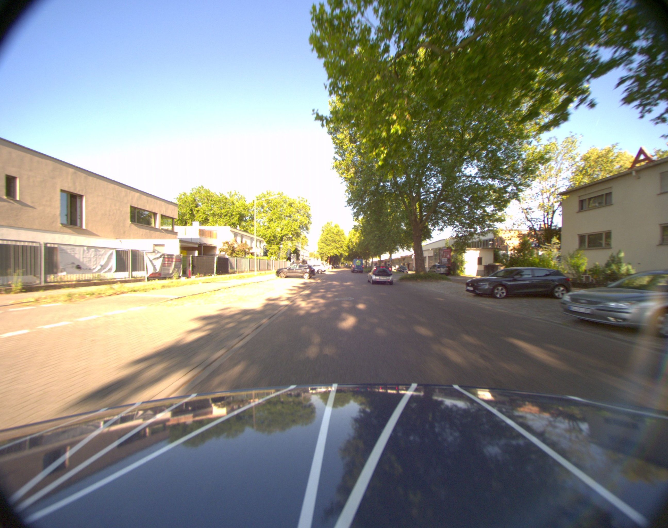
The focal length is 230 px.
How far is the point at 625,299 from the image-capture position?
17.3 feet

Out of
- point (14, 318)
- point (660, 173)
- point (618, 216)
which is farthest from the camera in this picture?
point (618, 216)

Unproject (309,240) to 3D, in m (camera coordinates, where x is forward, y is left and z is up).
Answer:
(59.81, 6.65, 6.59)

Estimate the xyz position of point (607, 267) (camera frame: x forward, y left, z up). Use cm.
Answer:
(1330, -1543, -8)

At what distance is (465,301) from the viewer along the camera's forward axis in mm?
9994

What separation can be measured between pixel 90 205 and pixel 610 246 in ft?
124

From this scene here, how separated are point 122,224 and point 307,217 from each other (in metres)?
38.1

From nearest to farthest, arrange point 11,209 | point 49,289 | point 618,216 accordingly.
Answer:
point 49,289 → point 11,209 → point 618,216

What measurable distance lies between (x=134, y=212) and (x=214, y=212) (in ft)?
112

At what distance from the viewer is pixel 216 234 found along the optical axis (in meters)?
37.5

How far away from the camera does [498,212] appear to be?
905 inches

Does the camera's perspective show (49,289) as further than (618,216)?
No

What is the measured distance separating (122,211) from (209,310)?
1791cm

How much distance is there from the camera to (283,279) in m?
24.6

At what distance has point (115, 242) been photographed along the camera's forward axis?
18.5 metres

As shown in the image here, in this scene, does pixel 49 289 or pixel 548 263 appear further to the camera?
pixel 548 263

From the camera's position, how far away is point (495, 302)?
979 cm

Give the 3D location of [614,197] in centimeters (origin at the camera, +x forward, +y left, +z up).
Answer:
(1716, -2041, 502)

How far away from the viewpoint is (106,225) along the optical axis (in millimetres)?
17791

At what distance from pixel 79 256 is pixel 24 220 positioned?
218 inches

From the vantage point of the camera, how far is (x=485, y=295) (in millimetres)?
11689

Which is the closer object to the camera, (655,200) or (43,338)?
(43,338)

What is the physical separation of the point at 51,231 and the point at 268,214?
42.2 metres
